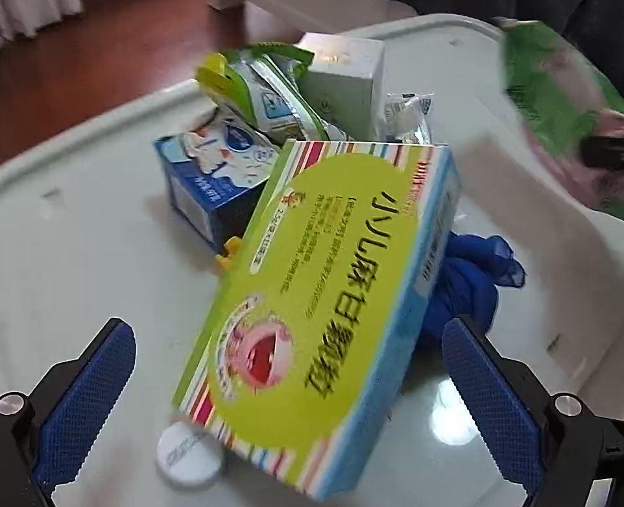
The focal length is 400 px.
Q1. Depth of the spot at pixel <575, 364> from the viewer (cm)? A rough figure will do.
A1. around 20 centimeters

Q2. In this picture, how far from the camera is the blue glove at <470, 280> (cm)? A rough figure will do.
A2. around 17 centimeters

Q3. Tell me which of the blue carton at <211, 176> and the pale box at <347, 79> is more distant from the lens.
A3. the pale box

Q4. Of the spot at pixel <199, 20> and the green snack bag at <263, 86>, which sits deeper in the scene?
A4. the spot at pixel <199, 20>

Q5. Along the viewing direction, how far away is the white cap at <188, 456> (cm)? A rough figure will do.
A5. around 16 centimeters

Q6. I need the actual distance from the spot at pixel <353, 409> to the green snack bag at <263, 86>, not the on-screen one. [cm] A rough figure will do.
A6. around 18 centimeters

